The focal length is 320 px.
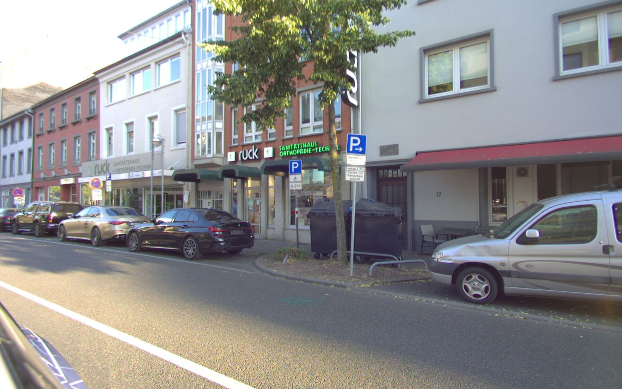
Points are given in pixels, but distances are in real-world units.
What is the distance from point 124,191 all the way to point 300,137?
43.9 ft

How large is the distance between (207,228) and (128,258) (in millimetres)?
2631

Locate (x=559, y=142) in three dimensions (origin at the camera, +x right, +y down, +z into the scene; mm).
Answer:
(6186, -1215, 7878)

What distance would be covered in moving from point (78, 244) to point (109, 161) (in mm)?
6846

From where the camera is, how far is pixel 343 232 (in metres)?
7.40

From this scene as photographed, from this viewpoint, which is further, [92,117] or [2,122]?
[2,122]

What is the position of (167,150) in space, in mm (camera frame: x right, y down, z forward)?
(-7426, -2231, 17292)

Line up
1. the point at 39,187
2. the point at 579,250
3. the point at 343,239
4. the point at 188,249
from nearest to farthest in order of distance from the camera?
the point at 579,250
the point at 343,239
the point at 188,249
the point at 39,187

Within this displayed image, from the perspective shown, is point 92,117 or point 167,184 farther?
point 92,117

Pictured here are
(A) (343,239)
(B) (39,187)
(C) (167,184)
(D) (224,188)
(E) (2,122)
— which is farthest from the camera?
(E) (2,122)

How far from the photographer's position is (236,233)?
9.08 m

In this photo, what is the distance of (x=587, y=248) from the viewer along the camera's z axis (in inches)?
169

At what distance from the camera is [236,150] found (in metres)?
14.4

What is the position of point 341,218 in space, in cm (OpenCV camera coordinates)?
(84, 57, 765)

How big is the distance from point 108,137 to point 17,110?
22394mm

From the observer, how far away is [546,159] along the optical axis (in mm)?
6712

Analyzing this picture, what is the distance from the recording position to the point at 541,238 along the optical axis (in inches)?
178

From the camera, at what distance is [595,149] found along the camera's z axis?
21.1 ft

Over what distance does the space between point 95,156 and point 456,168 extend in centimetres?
2292

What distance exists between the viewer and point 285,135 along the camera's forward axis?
12960 mm

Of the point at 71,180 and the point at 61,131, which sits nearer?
the point at 71,180

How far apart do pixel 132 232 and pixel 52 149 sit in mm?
22183

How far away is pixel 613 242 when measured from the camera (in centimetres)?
416
